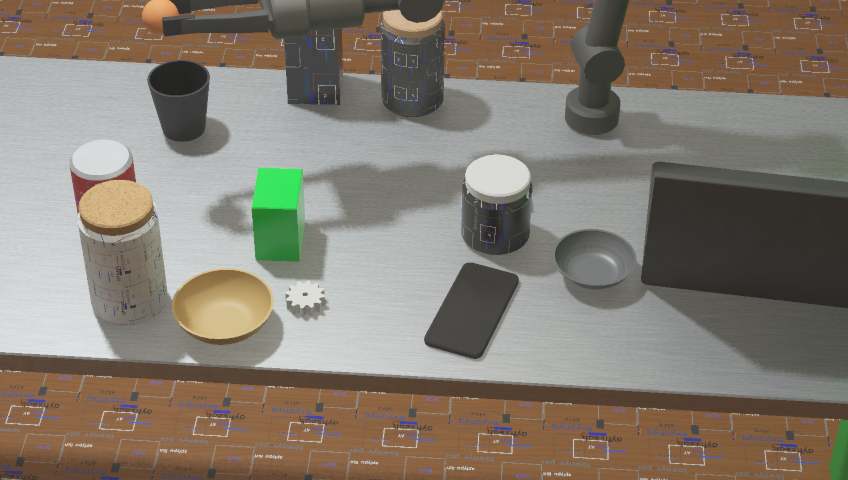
<question>Estimate how far from the lens the phone at (x=471, y=310) is. [m] Roughly is fine.</question>
<answer>2.0</answer>
<question>Say the depth of the bowl at (x=594, y=258). [m] Roughly is fine.</question>
<answer>2.1</answer>
<question>Length of the straight line joining the phone at (x=471, y=310) and the point at (x=33, y=134) in m? Roughly is fine.</question>
<answer>0.6</answer>
<question>Which has the larger depth value, the point at (x=525, y=403) or the jar at (x=412, y=64)?</question>
<answer>point at (x=525, y=403)</answer>
<question>How far is the ball at (x=157, y=14) from me, looking through this camera in m? Roughly is fine.</question>
<answer>2.0</answer>
<question>Tell me the distance from the camera to the point at (x=580, y=351). [m] Roughly is fine.</question>
<answer>2.0</answer>
<question>The point at (x=582, y=97) is how far from the camera in m? Roughly is fine.</question>
<answer>2.2</answer>
